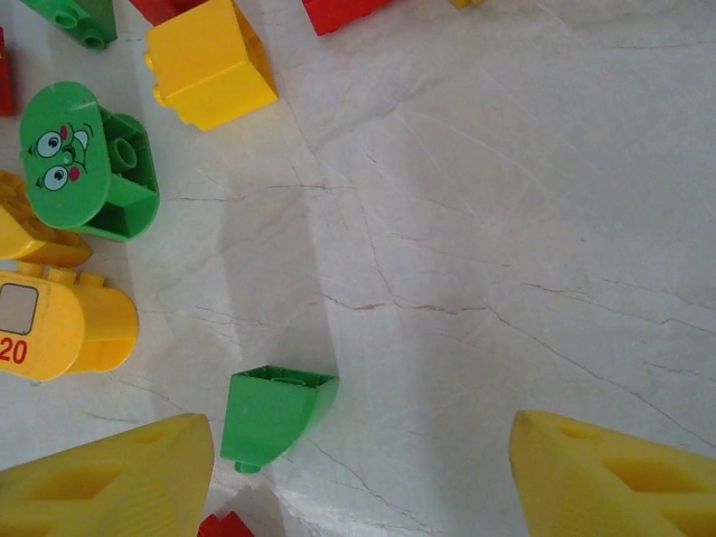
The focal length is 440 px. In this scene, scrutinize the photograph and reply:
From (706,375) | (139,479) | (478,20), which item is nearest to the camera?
(139,479)

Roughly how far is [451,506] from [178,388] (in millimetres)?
120

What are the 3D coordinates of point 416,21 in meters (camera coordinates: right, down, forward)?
(0.027, -0.105, 0.185)

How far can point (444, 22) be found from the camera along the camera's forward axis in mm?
182

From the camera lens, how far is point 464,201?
0.172 metres

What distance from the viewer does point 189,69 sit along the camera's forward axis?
0.168 metres

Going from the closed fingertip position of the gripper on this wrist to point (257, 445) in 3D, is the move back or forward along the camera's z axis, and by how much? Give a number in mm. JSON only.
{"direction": "forward", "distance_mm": 53}

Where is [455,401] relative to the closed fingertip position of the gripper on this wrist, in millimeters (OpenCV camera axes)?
(37, 14, 72)

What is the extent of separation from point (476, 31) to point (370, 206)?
8.4 centimetres

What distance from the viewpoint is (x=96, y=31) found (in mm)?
206

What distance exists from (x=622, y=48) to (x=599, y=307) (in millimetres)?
100

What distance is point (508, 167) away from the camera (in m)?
0.170

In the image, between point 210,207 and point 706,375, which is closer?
point 706,375

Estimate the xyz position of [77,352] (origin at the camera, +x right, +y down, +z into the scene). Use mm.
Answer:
(-103, 31, 164)

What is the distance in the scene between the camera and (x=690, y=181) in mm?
157

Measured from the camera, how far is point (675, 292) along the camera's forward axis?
15.4cm

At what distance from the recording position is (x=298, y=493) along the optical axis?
0.173m

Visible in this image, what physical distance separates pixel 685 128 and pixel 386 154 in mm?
110

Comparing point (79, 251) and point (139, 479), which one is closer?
point (139, 479)

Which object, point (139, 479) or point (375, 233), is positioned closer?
point (139, 479)

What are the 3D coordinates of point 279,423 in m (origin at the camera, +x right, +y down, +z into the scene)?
(-0.024, 0.051, 0.145)

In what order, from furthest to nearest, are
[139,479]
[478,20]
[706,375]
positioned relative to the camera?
[478,20]
[706,375]
[139,479]

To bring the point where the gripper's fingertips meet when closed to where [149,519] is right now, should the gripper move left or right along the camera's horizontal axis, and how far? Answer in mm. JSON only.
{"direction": "left", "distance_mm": 33}

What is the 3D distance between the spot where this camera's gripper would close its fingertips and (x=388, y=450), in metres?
0.083

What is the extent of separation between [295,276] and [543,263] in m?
0.097

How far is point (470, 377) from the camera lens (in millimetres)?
165

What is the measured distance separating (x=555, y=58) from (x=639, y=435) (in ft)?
0.471
